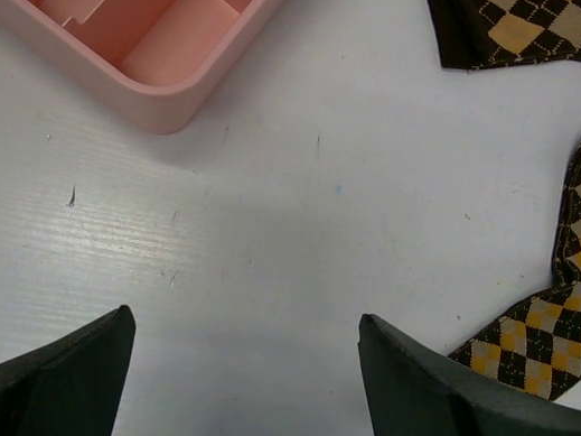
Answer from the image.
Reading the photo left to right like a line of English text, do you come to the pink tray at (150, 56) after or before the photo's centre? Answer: before
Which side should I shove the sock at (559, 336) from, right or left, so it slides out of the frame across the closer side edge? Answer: left
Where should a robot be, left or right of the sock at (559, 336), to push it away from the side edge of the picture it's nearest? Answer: right
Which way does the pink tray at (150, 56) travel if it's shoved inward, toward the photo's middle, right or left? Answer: right
